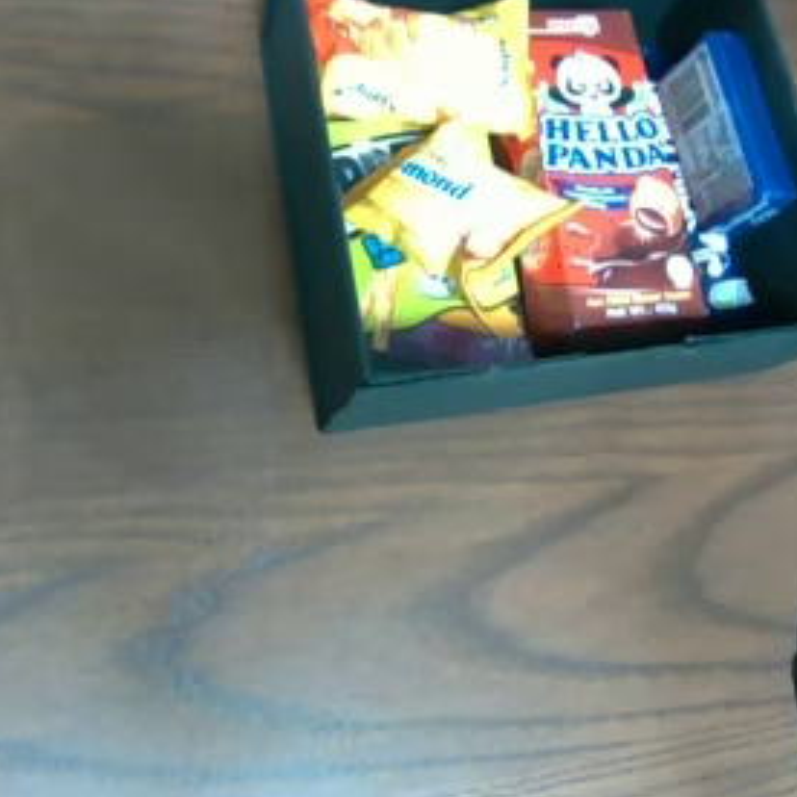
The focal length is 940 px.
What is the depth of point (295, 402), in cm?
37.3
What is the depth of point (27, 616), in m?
0.33
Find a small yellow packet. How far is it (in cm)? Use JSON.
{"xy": [443, 203], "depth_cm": 33.8}
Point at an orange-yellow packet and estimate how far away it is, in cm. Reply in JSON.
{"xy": [417, 64], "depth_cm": 36.0}
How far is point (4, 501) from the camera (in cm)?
34.1
